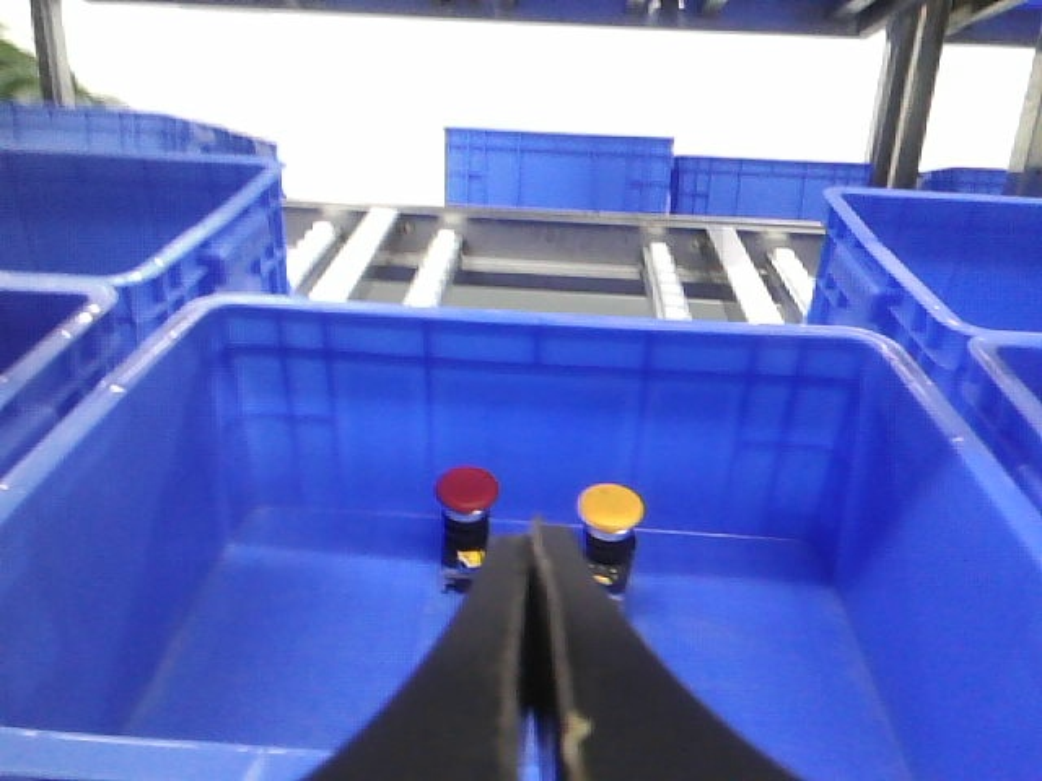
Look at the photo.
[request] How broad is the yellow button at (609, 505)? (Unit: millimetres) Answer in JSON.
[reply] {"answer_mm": 38}
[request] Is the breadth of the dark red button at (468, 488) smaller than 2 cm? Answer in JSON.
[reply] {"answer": false}
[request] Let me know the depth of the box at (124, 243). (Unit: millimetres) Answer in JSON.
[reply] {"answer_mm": 847}
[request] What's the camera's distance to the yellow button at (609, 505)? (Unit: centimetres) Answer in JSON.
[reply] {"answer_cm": 46.9}
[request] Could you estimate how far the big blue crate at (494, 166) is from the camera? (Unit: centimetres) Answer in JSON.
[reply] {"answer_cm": 151.7}
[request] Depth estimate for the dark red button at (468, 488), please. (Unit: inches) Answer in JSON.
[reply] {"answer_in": 19.0}
